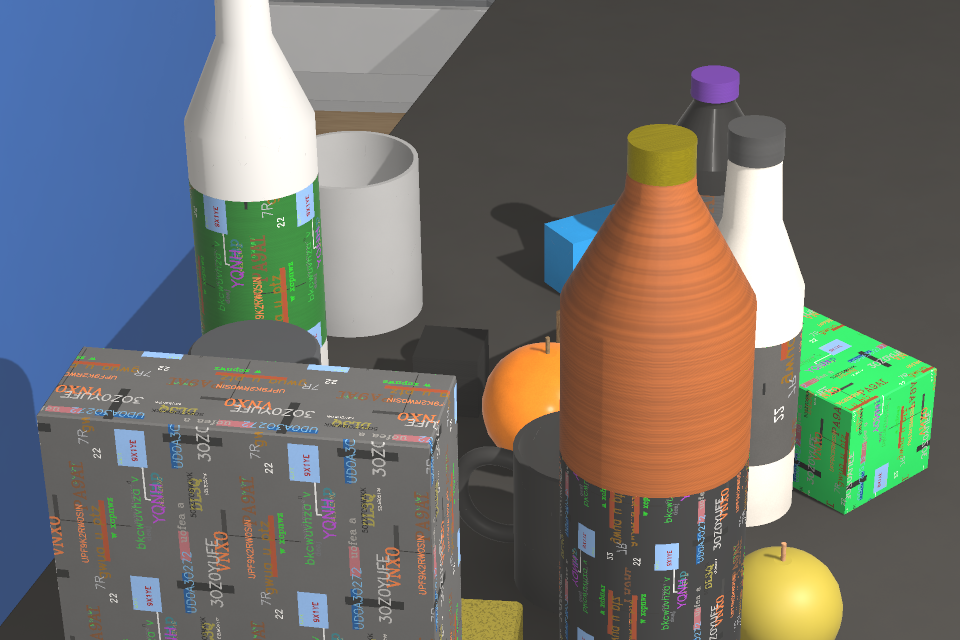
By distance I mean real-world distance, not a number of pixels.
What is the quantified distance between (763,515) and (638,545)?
25.4cm

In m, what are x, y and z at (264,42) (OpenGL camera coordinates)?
(-0.122, 0.157, -1.268)

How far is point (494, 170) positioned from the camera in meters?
1.673

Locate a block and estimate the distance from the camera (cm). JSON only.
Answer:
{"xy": [457, 360], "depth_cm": 134.4}

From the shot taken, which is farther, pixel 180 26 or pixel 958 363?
pixel 180 26

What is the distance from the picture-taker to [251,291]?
1314 millimetres

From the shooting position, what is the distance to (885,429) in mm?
1259

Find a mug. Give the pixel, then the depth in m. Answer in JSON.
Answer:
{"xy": [369, 232], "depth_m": 1.418}

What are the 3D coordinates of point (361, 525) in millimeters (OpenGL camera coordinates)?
(-51, -88, -956)

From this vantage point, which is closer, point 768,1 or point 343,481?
point 343,481

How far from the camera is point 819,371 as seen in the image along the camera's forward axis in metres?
1.270

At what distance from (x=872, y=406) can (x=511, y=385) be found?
0.203 meters

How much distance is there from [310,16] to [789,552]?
4.606 ft

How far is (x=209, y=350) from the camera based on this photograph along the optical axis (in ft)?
3.852

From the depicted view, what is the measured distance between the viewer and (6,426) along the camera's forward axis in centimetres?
194.0

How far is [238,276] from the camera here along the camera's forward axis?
1.310 m

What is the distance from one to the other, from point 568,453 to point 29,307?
1.033 meters

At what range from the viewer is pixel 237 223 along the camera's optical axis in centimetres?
129.3

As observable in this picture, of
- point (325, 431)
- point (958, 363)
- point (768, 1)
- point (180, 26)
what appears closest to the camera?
point (325, 431)
